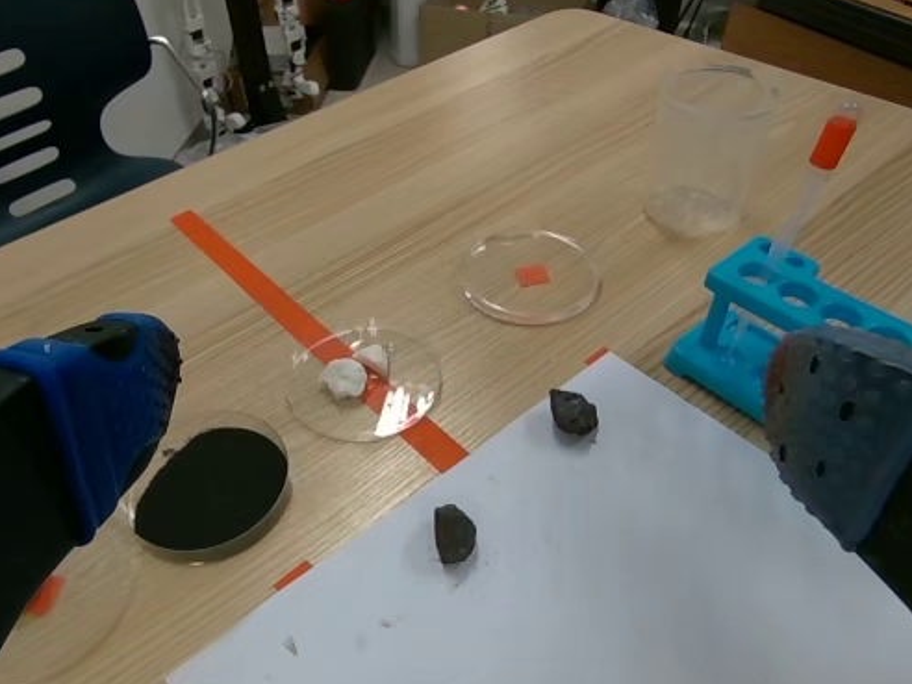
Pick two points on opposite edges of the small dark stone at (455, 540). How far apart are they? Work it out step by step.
True span: about 2.6 cm
Endpoints: (455, 506), (455, 564)
Span in pixels = 564 - 506 = 58 px
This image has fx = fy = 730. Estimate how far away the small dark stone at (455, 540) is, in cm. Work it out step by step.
Distance = focal length * true span / span in pixels = 730 * 2.6 / 58 = 32.7 cm
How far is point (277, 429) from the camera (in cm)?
41.1
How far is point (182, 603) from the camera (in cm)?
33.9
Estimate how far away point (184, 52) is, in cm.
189.7
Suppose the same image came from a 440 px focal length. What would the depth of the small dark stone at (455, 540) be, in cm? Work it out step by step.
Distance = focal length * true span / span in pixels = 440 * 2.6 / 58 = 19.7 cm
